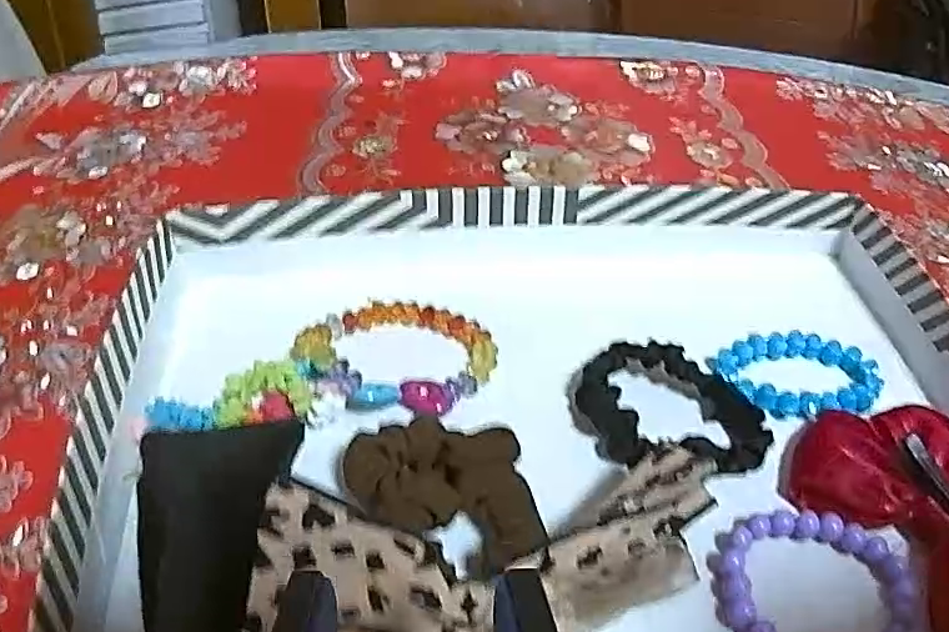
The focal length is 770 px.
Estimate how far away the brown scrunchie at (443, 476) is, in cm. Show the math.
Physical span ≈ 6.6 cm
Opposite edges: (357, 433), (545, 527)
Span in the image = √((545 - 357)² + (527 - 433)²) = 210 px
Depth = focal length · physical span / span in the image = 770 · 6.6 / 210 = 24.2 cm
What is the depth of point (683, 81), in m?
0.496
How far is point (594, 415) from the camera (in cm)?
26.6
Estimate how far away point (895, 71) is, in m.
0.758
